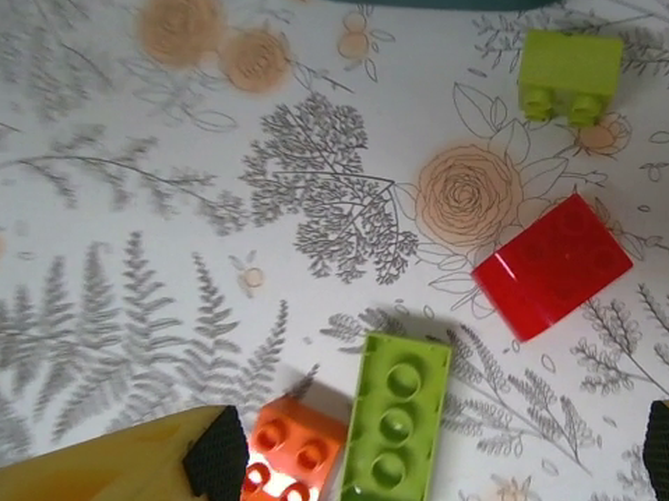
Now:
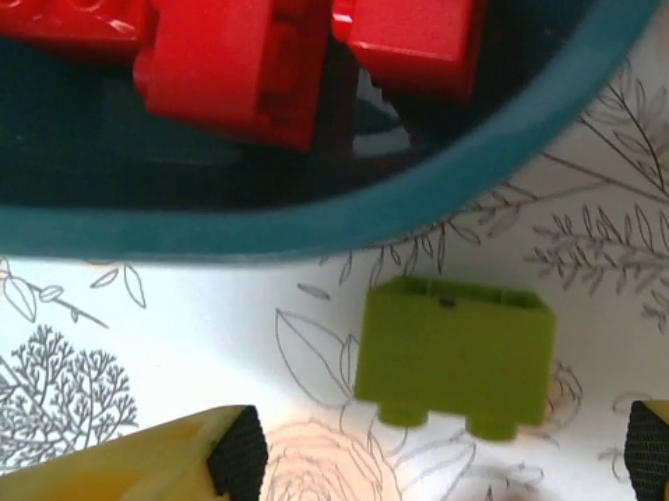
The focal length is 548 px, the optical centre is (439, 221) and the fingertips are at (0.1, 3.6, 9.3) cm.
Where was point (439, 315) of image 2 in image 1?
[563, 39]
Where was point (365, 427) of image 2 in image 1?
[503, 149]
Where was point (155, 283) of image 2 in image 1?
[383, 68]
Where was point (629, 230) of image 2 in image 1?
[662, 41]
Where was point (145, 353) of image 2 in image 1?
[376, 107]
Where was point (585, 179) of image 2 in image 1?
[636, 13]
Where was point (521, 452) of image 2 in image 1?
[595, 164]
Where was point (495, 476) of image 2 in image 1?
[578, 178]
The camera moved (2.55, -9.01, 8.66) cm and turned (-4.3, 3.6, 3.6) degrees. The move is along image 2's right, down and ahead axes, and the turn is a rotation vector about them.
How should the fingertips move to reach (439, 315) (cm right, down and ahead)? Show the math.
Same point in image 1: (563, 39)
Lens distortion: small
Without the rotation = (563, 39) rotated by (4.3, -3.6, -3.6) degrees = (517, -12)
Disparity in y = -12 - 315 = -327 px
Pixels from centre = -12 - 221 = -233 px
Depth = (focal length · move down - pixels from centre · move ahead) / disparity = (548 · (-9.01) - (-233) · 8.66) / (-327) = (-4937.48 - (-2017.78)) / (-327) = -2919.7 / (-327) = 8.9 cm
Right of the camera = (x - centre x) · depth / focal length = (439 - 439) · 8.9 / 548 = 0.0 cm
Down from the camera = (y - centre y) · depth / focal length = (315 - 221) · 8.9 / 548 = 1.5 cm
Offset = (right, down, depth) - fingertips = (0.0, 1.5, 8.9) - (0.1, 3.6, 9.3) = (-0.1, -2.1, -0.4) cm
Between the fingers? no
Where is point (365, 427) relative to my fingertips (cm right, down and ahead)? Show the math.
Same point in image 1: (503, 149)
Lens distortion: small
Without the rotation = (503, 149) rotated by (4.3, -3.6, -3.6) degrees = (463, 104)
Disparity in y = 104 - 427 = -323 px
Pixels from centre = 104 - 221 = -117 px
Depth = (focal length · move down - pixels from centre · move ahead) / disparity = (548 · (-9.01) - (-117) · 8.66) / (-323) = (-4937.48 - (-1013.22)) / (-323) = -3924.26 / (-323) = 12.1 cm
Right of the camera = (x - centre x) · depth / focal length = (365 - 439) · 12.1 / 548 = -1.6 cm
Down from the camera = (y - centre y) · depth / focal length = (427 - 221) · 12.1 / 548 = 4.5 cm
Offset = (right, down, depth) - fingertips = (-1.6, 4.5, 12.1) - (0.1, 3.6, 9.3) = (-1.7, 0.9, 2.8) cm
Between the fingers? no
